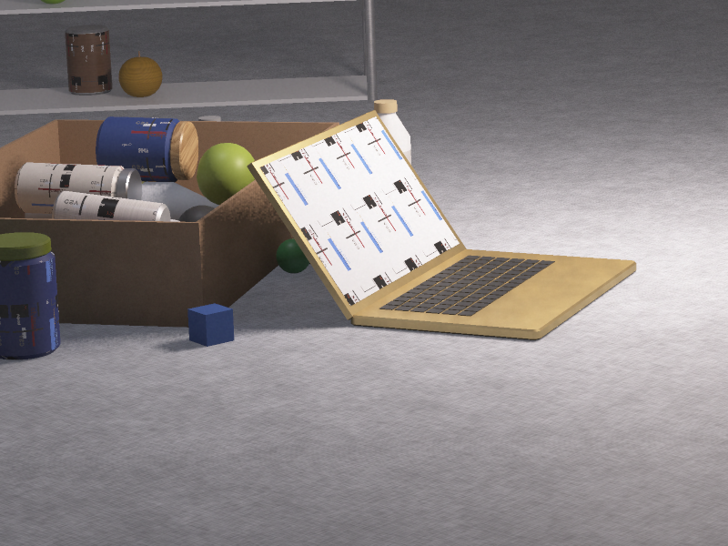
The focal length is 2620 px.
camera to the laptop located at (x=412, y=245) distance pls
Give it in cm. 310 centimetres from the camera.
The surface at (x=245, y=460): less than 100 centimetres from camera? Return a boolean. false
What is the Euclidean distance between the ball located at (x=291, y=257) and the surface at (x=170, y=192)? Give it in cm. Approximately 24 centimetres.
Would you say the jar located at (x=85, y=179) lies more than 740 centimetres from where the camera is? Return a boolean. false
Going by depth from the camera, is the cube located at (x=210, y=325) the nearer one relative to the surface at (x=170, y=192)? Return a boolean. true
From the jar located at (x=85, y=179), how far is the surface at (x=170, y=297)? Give it in cm. About 38 centimetres, straight-line.
What distance separates the ball located at (x=291, y=257) from the camera? Give it in cm. Close to 314 centimetres.
